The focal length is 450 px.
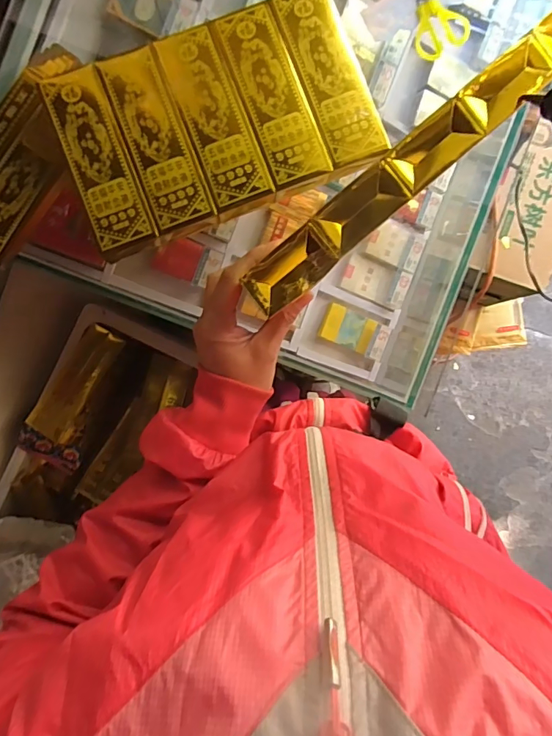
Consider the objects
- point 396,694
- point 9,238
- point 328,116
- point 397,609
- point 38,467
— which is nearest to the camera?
point 396,694

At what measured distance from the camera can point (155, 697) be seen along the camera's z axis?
0.190 m

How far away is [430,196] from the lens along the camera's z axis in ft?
2.175

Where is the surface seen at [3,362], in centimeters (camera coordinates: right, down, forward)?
(-52.0, -1.2, 85.0)

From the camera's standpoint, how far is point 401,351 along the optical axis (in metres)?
0.705

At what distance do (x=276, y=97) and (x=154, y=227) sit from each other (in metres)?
0.186

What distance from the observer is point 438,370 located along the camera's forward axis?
131.1cm

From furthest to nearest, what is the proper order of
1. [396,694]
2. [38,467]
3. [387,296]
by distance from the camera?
[38,467] → [387,296] → [396,694]

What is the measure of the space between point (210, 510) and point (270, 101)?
0.404 meters

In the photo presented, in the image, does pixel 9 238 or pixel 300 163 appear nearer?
pixel 300 163

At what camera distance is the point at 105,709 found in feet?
0.622

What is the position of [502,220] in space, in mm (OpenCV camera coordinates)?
(360, -236, 711)

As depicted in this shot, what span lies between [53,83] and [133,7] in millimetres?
189

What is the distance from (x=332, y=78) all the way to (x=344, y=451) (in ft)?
1.274

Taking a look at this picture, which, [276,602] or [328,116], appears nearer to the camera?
[276,602]

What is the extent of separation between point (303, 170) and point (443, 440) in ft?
3.488

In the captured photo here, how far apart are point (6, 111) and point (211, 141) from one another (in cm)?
24.2

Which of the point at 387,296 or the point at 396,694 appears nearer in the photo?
the point at 396,694

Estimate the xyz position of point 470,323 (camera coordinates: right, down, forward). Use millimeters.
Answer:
(394, -92, 919)

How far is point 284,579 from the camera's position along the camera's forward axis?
224 mm

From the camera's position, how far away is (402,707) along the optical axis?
179 millimetres

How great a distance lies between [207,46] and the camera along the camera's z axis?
0.452 m

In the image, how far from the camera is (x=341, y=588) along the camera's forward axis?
0.219 metres
